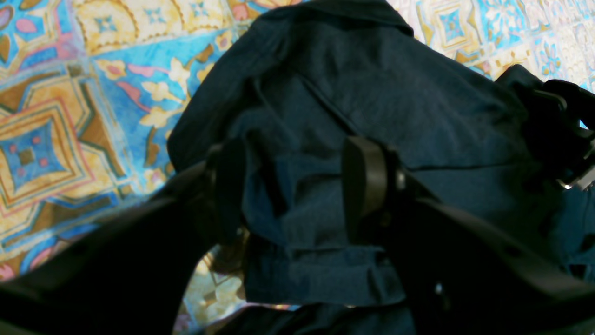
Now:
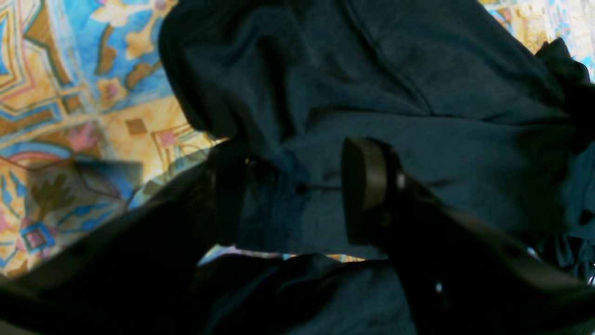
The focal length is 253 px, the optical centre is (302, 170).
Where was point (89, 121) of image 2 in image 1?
[137, 203]
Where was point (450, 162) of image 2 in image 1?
hidden
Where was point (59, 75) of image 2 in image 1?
[115, 170]
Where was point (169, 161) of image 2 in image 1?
hidden
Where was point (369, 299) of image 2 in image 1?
out of view
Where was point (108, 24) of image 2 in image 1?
[152, 127]
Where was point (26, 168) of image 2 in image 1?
hidden
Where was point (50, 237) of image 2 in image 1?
hidden
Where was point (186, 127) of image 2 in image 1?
hidden
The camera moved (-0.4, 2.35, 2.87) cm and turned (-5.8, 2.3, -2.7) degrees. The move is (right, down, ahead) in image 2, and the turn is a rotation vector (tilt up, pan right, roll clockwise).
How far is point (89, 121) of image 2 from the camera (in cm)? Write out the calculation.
Match in image 1: (137, 203)
Lens distortion: small
With the camera's turn undone = (137, 203) rotated by (5.8, -2.3, 2.7) degrees = (122, 170)
Parallax in y = 170 − 121 = 49 px
Pixels from centre = 170 − 170 = 0 px
Depth = (focal length × move down − pixels from centre × move ahead) / parallax = (253 × 2.35 − 0 × 2.87) / 49 = (594.55 − 0) / 49 = 594.55 / 49 = 12.1 cm
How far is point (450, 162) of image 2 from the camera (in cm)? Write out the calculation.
Match in image 1: hidden, so can't triangulate
Depth ≈ 18.8 cm
